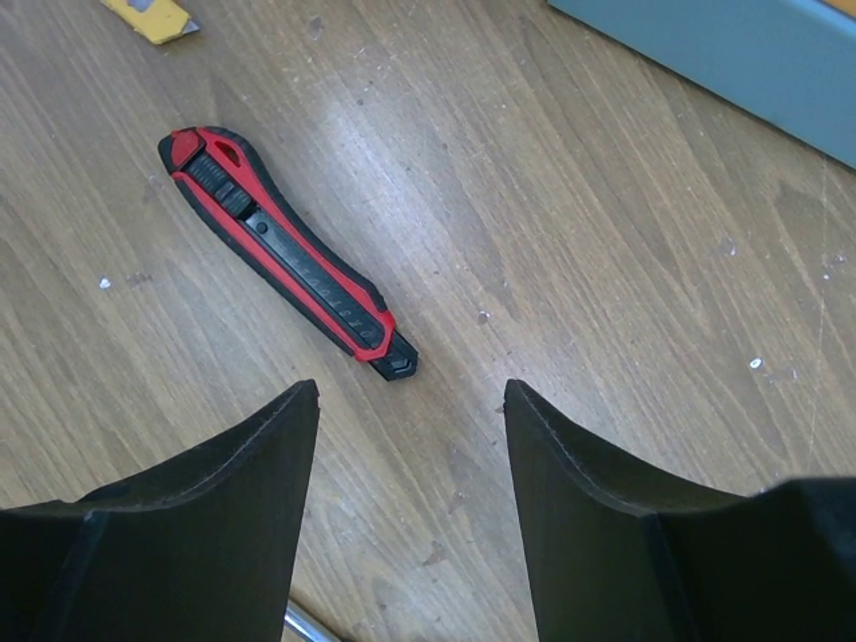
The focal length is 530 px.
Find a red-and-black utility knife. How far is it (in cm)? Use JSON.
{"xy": [221, 177], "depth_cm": 24.1}
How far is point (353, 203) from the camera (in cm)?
26.1
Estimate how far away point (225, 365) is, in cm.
26.0
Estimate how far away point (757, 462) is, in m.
0.264
